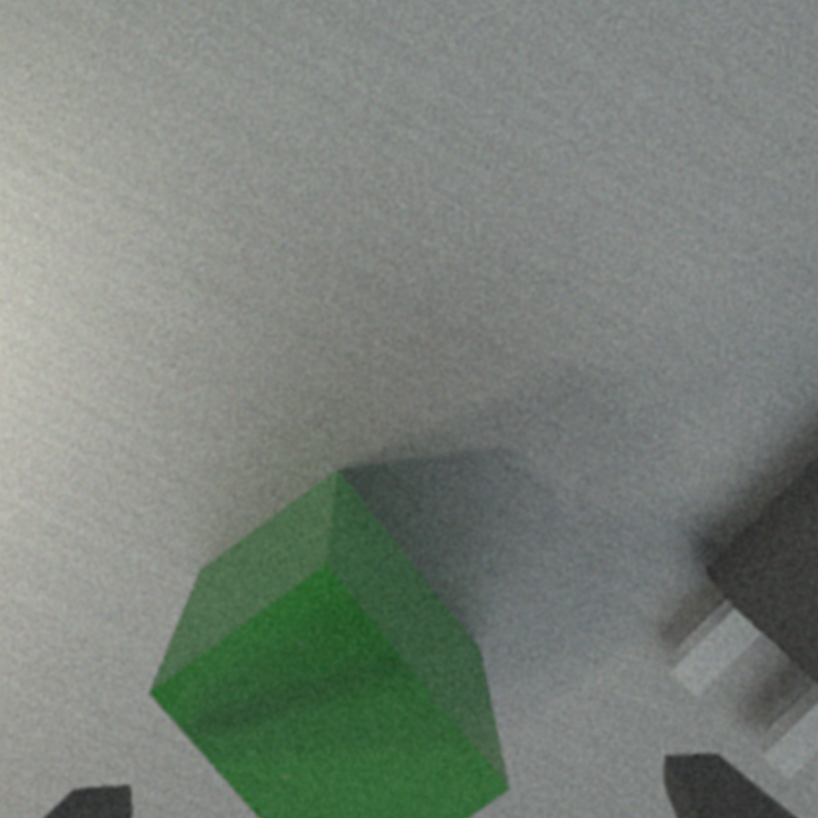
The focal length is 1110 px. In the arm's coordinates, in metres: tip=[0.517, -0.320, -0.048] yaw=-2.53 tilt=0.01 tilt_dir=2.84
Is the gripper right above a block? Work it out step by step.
Block: at (332, 677)
Where the gripper would land: (399, 737)
Error right in the picture ~ -0.008 m
Error up in the picture ~ 0.009 m
Picture right, in the arm's axes = (cos(yaw), sin(yaw)) = (cos(-2.53), sin(-2.53)) = (-0.819, -0.574)
Picture up, in the arm's axes = (-sin(yaw), cos(yaw)) = (0.574, -0.819)
Move = error right * picture right + error up * picture up = -0.008 * (-0.819, -0.574) + 0.009 * (0.574, -0.819) = (0.012, -0.003) m
New position = tip + move = (0.517, -0.320) + (0.012, -0.003) = (0.529, -0.323) m
Length of the move = sqrt(0.012**2 + (-0.003)**2) = 0.012 m
Lined up (within 0.02 m)? 0.012 < 0.02, so yes
